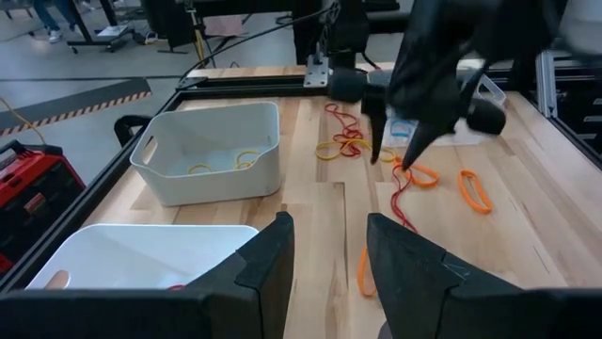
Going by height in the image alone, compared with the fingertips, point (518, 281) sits lower.
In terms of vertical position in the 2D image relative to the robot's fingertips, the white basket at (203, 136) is further up.
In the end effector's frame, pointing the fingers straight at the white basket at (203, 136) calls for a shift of 18 cm to the left and 6 cm down.
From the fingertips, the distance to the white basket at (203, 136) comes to 44 cm.
